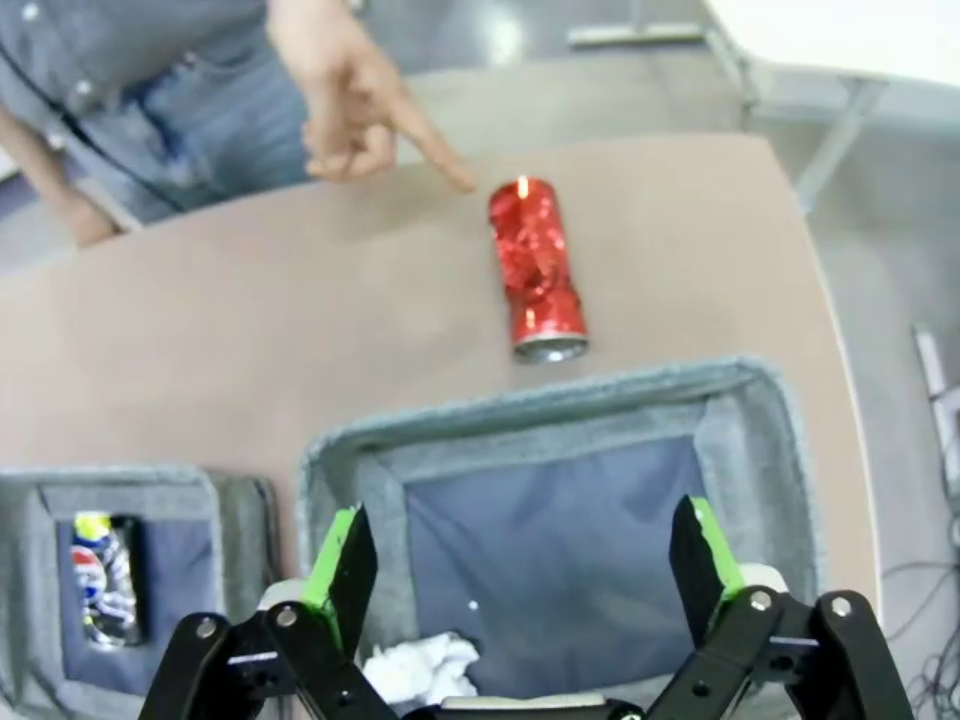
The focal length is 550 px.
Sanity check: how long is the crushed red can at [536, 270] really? Approximately 13.4 cm
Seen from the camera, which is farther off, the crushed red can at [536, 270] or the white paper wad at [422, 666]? The crushed red can
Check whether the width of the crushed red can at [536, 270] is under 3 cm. Nope
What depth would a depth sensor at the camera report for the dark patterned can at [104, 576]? Approximately 32.6 cm
